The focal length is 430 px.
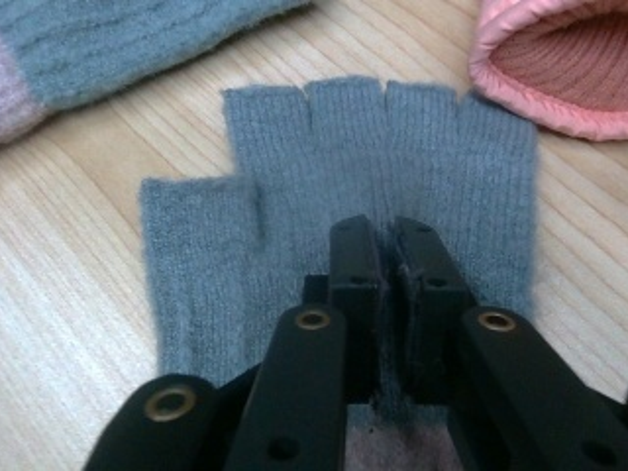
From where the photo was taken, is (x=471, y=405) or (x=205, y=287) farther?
(x=205, y=287)

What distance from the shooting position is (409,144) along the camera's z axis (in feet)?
0.35

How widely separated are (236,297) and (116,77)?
0.284 feet

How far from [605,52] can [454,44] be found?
0.05 metres

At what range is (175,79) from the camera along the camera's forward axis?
14.5cm

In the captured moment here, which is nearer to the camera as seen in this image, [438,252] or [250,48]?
[438,252]

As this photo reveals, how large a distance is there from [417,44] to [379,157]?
69 millimetres

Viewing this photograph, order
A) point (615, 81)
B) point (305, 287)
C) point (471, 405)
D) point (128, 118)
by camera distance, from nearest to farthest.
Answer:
point (471, 405) → point (305, 287) → point (615, 81) → point (128, 118)

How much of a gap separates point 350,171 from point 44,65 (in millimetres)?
99

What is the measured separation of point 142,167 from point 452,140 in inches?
3.58

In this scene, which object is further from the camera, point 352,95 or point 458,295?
point 352,95

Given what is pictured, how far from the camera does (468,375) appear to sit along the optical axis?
6.4 cm

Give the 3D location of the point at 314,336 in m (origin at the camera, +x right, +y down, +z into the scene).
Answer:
(0.000, 0.016, 0.066)

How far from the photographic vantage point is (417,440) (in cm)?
8.1

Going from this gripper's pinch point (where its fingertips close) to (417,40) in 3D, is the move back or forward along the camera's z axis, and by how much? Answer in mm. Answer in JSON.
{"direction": "forward", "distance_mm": 38}

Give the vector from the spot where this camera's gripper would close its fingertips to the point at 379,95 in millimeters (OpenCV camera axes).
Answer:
(3, -46, 6)

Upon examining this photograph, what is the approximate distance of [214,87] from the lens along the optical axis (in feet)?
0.47

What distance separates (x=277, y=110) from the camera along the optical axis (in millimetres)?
116

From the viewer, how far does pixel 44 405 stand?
0.11 metres

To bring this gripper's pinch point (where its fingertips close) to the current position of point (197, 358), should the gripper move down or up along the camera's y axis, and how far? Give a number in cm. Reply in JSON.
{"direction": "down", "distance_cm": 1.9}

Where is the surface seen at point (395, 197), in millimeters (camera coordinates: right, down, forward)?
(19, -9, 100)

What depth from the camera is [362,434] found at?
0.08 metres

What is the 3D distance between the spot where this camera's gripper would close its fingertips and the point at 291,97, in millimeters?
50

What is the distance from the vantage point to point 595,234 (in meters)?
0.12

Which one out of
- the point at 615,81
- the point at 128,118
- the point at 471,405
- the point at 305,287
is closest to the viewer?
the point at 471,405

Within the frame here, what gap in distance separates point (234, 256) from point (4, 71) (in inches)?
3.69

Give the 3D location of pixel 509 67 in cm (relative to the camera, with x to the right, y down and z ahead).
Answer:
(5.6, -4.8, 11.9)
